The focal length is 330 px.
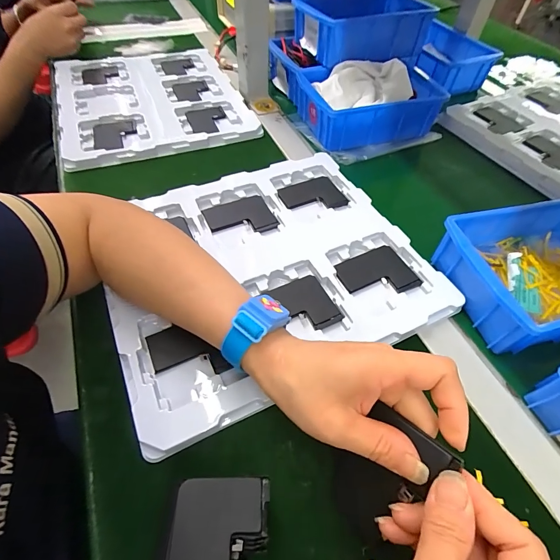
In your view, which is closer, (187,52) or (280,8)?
(280,8)

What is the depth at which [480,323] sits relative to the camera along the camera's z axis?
32.4 centimetres

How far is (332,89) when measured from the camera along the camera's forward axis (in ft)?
1.619

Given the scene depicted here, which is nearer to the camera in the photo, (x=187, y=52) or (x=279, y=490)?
(x=279, y=490)

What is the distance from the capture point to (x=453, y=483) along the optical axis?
16.9cm

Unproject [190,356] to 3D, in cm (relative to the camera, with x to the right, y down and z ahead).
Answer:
(-8.0, 6.8, 29.5)

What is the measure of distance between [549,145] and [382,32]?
32.1 cm

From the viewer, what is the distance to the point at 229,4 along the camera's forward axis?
0.783 metres

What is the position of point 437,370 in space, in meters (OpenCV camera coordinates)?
(0.087, 0.050, 0.183)

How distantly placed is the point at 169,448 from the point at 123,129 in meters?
0.456

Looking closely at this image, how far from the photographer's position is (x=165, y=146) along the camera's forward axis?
1.530ft

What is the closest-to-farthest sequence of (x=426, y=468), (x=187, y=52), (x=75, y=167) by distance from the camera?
(x=426, y=468), (x=75, y=167), (x=187, y=52)

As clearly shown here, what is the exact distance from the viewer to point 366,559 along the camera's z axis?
0.220 metres

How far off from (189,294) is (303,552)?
7.61 inches

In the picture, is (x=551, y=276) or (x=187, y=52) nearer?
(x=551, y=276)

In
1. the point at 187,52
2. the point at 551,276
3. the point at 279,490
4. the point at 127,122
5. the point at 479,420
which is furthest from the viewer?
the point at 187,52

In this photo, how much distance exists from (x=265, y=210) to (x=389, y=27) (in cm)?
39.1

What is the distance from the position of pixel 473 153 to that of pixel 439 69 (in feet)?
0.608

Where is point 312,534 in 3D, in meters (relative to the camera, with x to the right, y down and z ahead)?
(0.022, 0.175, 0.227)

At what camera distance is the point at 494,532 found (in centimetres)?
15.9

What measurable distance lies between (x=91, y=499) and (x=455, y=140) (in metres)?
0.647

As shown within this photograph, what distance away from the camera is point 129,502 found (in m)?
0.229

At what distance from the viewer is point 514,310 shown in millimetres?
273
